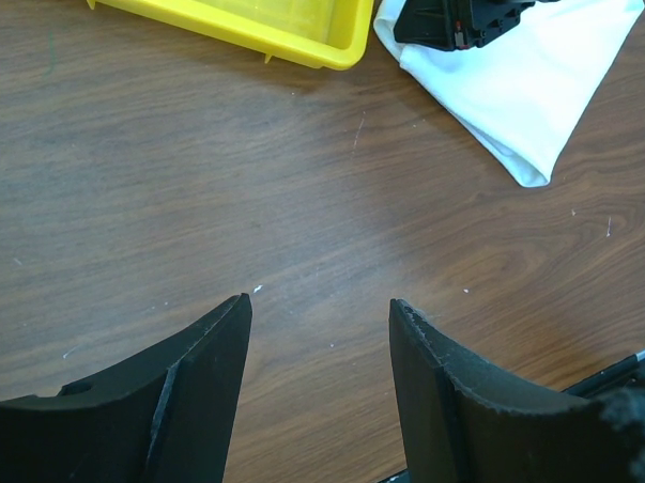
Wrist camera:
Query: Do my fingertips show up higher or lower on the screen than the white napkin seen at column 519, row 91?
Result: lower
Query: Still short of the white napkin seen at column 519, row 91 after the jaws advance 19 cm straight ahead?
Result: yes
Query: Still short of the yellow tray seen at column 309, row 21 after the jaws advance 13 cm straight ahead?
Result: yes
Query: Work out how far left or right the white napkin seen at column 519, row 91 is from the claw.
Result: 19.3 cm right
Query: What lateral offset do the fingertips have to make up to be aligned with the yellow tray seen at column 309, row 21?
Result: 1.7 cm left
